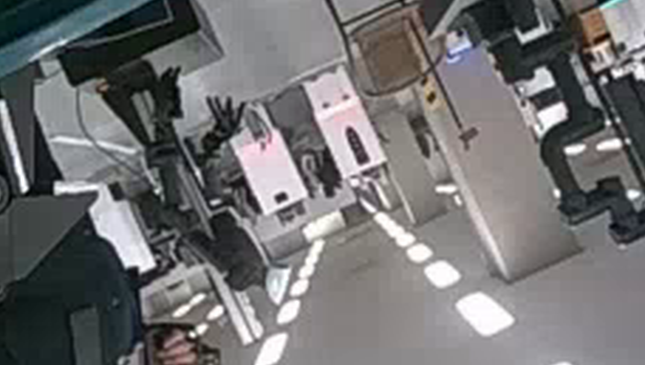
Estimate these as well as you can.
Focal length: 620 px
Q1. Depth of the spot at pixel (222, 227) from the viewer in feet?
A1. about 8.2ft

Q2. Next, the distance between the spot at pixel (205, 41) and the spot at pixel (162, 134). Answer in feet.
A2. about 1.5ft

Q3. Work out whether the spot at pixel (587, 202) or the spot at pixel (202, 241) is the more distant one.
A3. the spot at pixel (202, 241)

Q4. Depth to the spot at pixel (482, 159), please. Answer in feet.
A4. about 18.1ft

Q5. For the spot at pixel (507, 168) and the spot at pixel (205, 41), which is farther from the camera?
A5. the spot at pixel (507, 168)

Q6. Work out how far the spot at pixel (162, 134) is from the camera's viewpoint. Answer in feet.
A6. about 7.9ft

